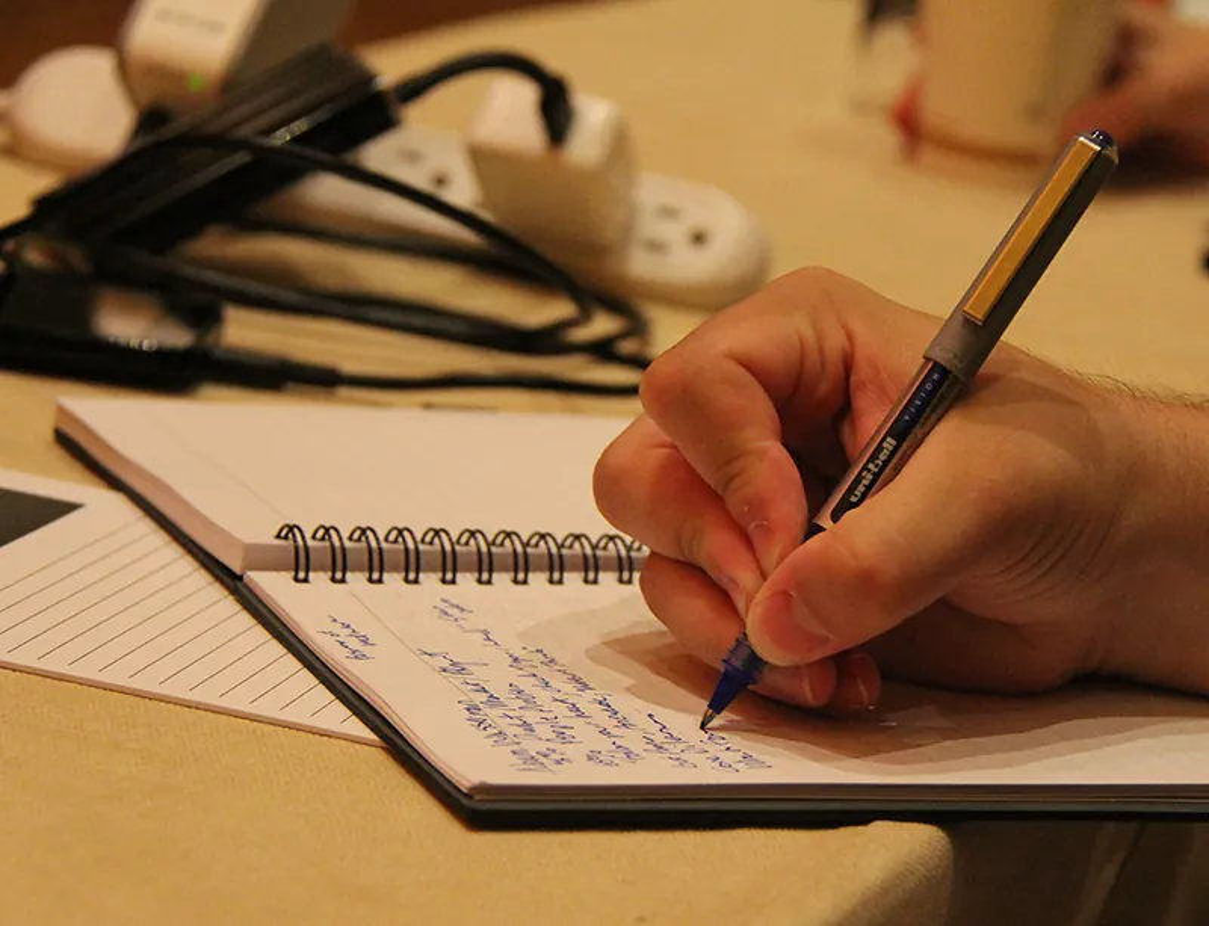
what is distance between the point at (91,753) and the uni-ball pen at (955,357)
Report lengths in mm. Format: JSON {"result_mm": 183}
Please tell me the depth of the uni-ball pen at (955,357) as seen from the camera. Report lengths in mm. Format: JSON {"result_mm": 471}
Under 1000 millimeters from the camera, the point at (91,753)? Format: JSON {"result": true}
